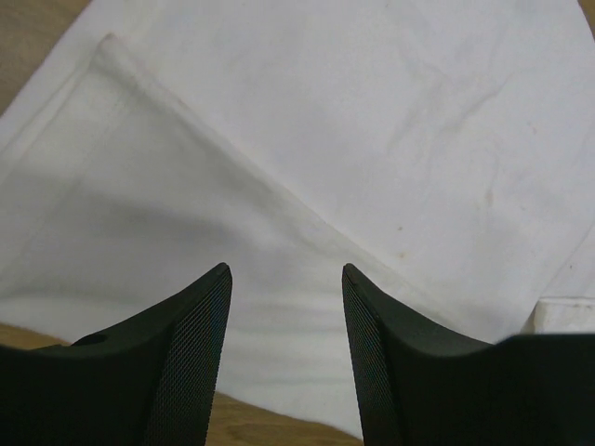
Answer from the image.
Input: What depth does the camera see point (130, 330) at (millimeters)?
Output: 81 mm
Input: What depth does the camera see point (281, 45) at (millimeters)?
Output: 179 mm
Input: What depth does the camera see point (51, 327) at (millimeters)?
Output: 159 mm
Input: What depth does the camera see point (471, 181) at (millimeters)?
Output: 262 mm
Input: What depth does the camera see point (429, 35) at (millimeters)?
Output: 220 mm
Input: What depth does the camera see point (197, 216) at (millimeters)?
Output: 177 mm
